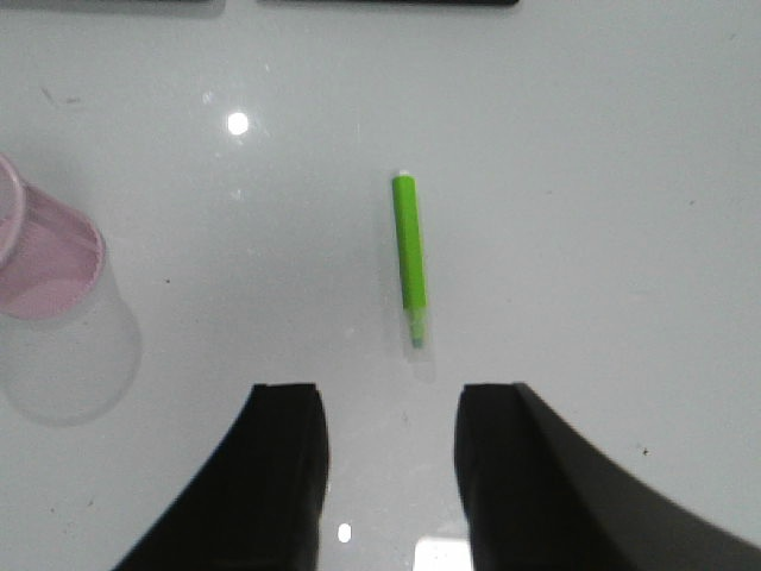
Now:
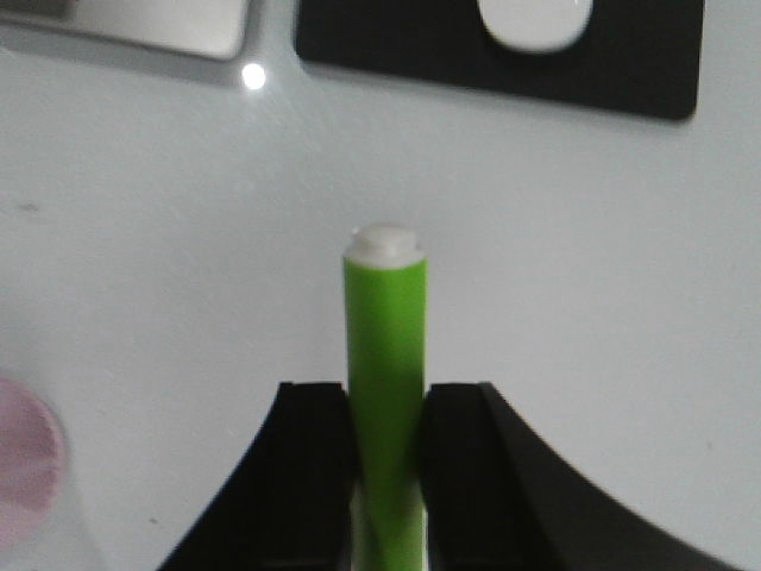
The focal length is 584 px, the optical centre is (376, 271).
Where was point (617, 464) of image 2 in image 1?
[487, 214]
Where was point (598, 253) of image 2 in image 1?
[460, 81]
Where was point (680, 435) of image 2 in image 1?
[528, 190]
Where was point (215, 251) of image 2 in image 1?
[195, 108]
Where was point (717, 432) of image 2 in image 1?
[554, 185]
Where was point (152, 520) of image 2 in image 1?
[170, 284]
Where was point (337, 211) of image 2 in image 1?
[276, 73]
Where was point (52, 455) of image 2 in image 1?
[97, 242]
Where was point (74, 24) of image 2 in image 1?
out of view
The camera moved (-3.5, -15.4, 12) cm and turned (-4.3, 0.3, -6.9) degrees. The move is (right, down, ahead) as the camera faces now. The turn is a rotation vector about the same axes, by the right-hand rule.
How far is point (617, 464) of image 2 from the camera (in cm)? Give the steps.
Match in image 1: (487, 214)
Lens distortion: small
Corrected for the turn = (487, 214) rotated by (4.3, -0.3, 6.9) degrees = (494, 183)
Disparity in y = 183 - 464 = -281 px
Pixels from centre = 183 - 271 = -88 px
Depth = (focal length * move down - pixels from centre * move ahead) / disparity = (584 * (-15.4) - (-88) * 12) / (-281) = (-8993.6 - (-1056)) / (-281) = -7937.6 / (-281) = 28.2 cm
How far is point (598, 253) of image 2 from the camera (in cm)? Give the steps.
Match in image 1: (460, 81)
Lens distortion: small
Corrected for the turn = (460, 81) rotated by (4.3, -0.3, 6.9) degrees = (485, 43)
Disparity in y = 43 - 253 = -210 px
Pixels from centre = 43 - 271 = -228 px
Depth = (focal length * move down - pixels from centre * move ahead) / disparity = (584 * (-15.4) - (-228) * 12) / (-210) = (-8993.6 - (-2736)) / (-210) = -6257.6 / (-210) = 29.8 cm
